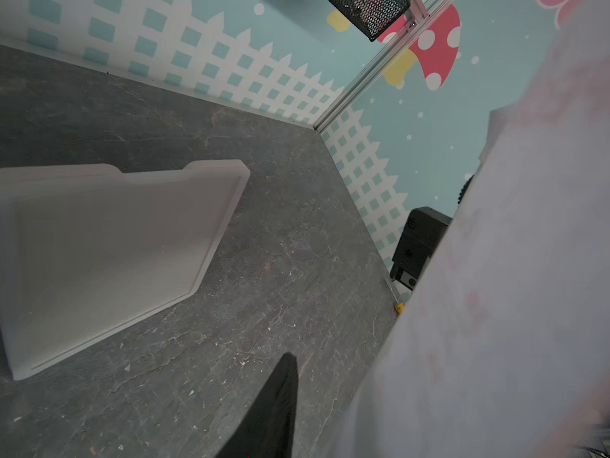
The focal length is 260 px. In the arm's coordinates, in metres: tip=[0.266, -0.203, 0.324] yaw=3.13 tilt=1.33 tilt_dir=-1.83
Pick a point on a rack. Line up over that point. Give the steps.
Rack: at (99, 261)
Where the gripper would land: (115, 440)
Error right in the image: about -0.090 m
Error up in the image: about 0.095 m
Image right, in the arm's axes = (cos(yaw), sin(yaw)) = (cos(3.13), sin(3.13)) = (-1.000, 0.012)
Image up, in the arm's axes = (-sin(yaw), cos(yaw)) = (-0.012, -1.000)
Move = error right * image right + error up * image up = -0.090 * (-1.000, 0.012) + 0.095 * (-0.012, -1.000) = (0.089, -0.096) m
Target = tip + move = (0.266, -0.203) + (0.089, -0.096) = (0.355, -0.299) m
Distance to move = sqrt(0.089^2 + (-0.096)^2) = 0.131 m
Lined up before moving (within 0.02 m)? 0.131 >= 0.02, so no
